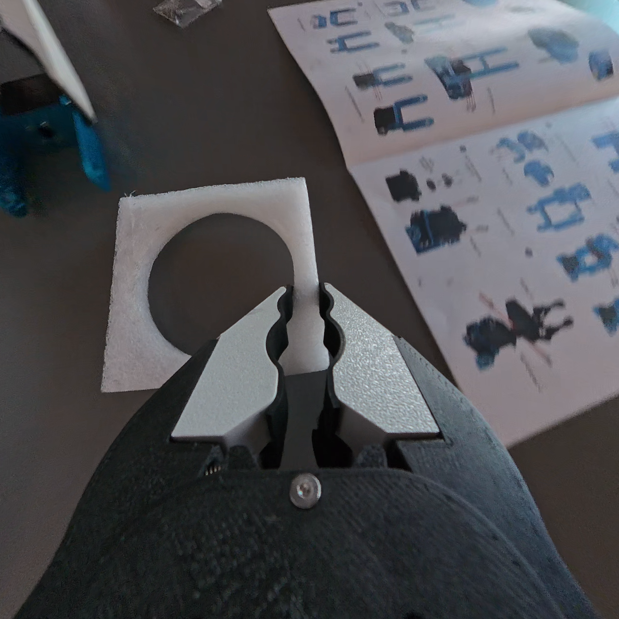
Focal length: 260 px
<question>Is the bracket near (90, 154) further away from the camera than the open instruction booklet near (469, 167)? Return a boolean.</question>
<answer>False</answer>
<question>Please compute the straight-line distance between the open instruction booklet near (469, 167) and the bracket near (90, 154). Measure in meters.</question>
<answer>0.272 m.</answer>
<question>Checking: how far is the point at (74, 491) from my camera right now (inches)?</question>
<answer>5.1 in.</answer>
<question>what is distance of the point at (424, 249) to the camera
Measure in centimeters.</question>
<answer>18.3 cm.</answer>
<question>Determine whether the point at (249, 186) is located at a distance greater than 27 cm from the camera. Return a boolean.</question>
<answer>False</answer>
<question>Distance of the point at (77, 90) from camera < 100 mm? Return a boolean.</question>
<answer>False</answer>
